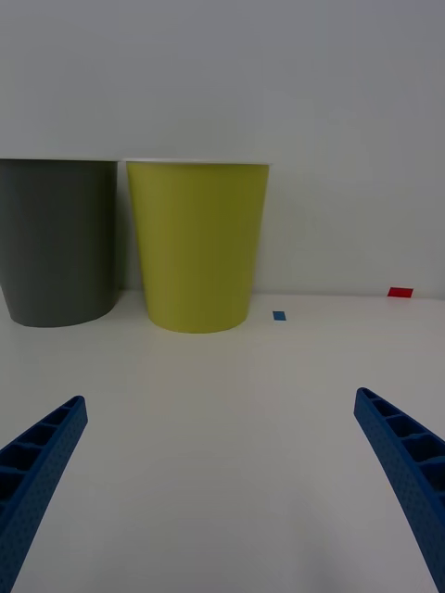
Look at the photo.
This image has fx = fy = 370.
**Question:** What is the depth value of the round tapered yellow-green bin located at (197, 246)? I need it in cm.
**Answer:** 45.9 cm.

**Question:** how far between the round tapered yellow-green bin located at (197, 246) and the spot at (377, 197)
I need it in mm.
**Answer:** 356 mm.

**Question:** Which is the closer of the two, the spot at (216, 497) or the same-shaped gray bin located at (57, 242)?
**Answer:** The spot at (216, 497).

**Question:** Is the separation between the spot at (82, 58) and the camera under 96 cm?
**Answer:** Yes.

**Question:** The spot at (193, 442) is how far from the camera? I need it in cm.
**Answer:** 31.3 cm.

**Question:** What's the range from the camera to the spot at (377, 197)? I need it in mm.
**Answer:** 622 mm.

